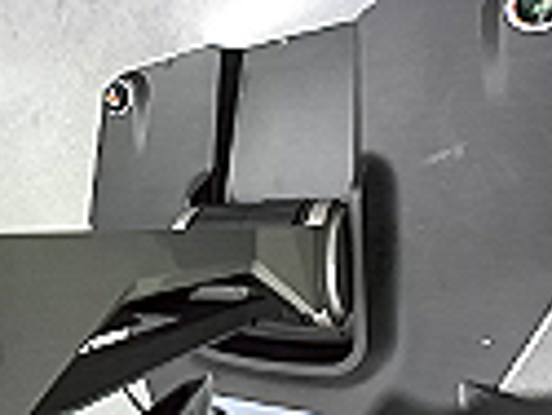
(1) Estimate the camera's range to the spot at (377, 328).
Solution: roughly 15.2 inches
(2) Ranking the spot at (130, 205) and the spot at (50, 236) by distance from the camera, which comes out farther?
Solution: the spot at (130, 205)
(3) What distance separates the spot at (6, 311) from the camera?
Solution: roughly 5.1 inches
(4) how far is the spot at (130, 205) from the spot at (249, 156) in real life
Solution: roughly 7.5 inches
(5) Verify: the spot at (50, 275) has smaller depth from the camera than the spot at (249, 156).
Solution: yep
(6) Where along the depth axis is the spot at (395, 169), counting from the camera?
Solution: roughly 16.0 inches
